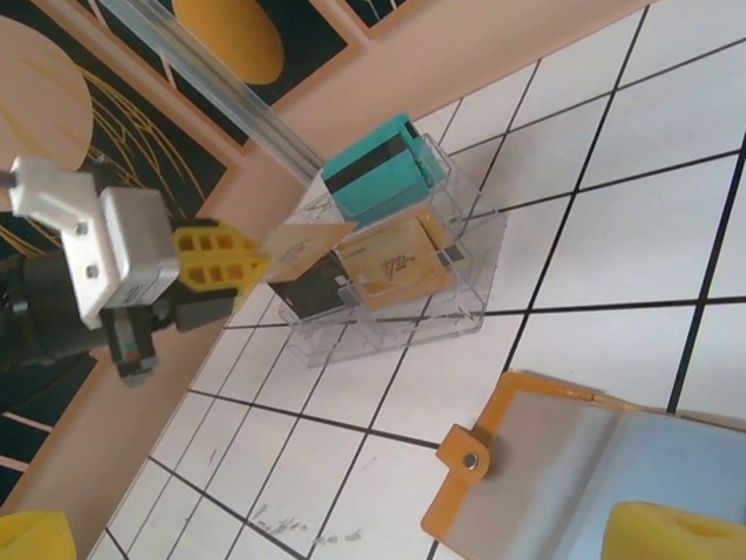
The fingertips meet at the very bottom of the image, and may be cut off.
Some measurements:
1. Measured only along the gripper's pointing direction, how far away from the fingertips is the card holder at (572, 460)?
13.3 centimeters
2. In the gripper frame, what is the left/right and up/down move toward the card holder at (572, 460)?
right: 11.4 centimeters and down: 9.4 centimeters
